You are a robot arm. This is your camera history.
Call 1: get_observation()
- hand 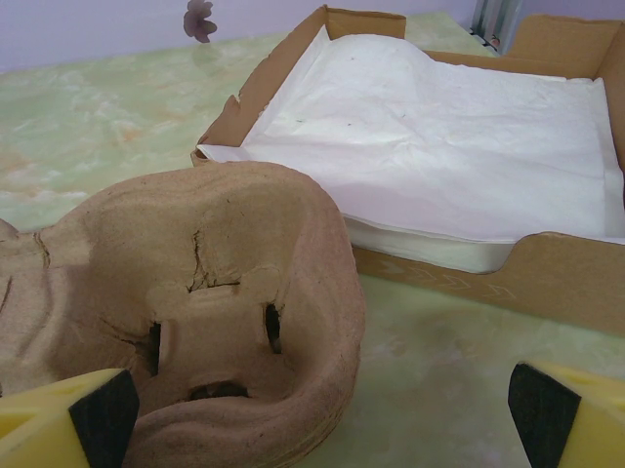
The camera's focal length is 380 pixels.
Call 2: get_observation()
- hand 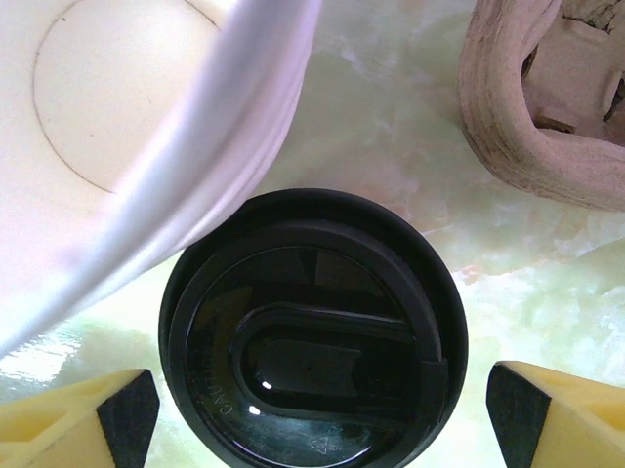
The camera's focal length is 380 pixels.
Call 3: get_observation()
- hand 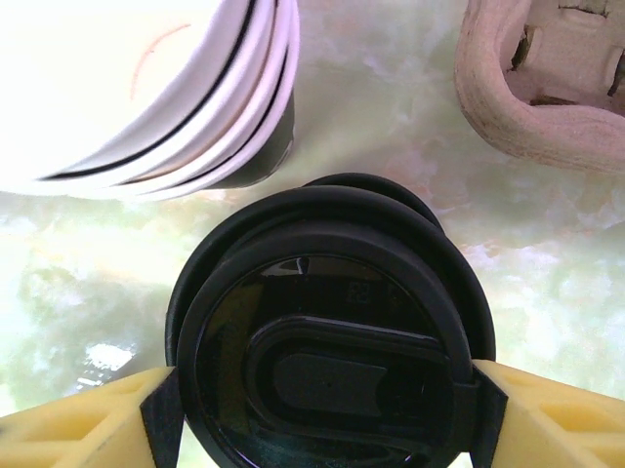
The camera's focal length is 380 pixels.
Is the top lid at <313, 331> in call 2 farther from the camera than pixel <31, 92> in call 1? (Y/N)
N.
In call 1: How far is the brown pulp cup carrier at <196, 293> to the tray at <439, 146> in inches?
6.2
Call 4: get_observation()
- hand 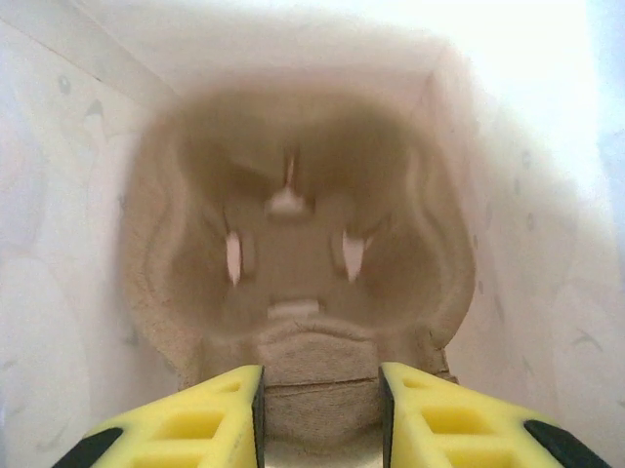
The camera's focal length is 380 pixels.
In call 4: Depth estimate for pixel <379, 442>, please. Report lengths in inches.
3.6
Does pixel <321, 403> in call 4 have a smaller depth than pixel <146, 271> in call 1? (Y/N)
Y.
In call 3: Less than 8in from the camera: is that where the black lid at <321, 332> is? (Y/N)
Y.
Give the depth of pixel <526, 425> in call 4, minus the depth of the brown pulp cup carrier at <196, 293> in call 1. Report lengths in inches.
-3.8
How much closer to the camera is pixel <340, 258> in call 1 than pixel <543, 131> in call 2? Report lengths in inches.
1.0
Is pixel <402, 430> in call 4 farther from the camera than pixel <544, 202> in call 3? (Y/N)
N.
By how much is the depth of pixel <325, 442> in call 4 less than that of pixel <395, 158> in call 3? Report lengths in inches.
4.8
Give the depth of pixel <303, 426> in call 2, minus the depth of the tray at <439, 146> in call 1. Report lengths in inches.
-4.1
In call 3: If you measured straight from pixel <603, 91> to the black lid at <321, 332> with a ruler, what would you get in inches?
7.2
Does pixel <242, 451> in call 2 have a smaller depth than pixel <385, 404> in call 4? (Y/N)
N.
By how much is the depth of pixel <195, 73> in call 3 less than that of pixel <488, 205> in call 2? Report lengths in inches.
5.2
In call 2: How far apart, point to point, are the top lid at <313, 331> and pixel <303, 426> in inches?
1.2
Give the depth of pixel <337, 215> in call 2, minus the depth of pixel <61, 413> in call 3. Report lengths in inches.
1.8
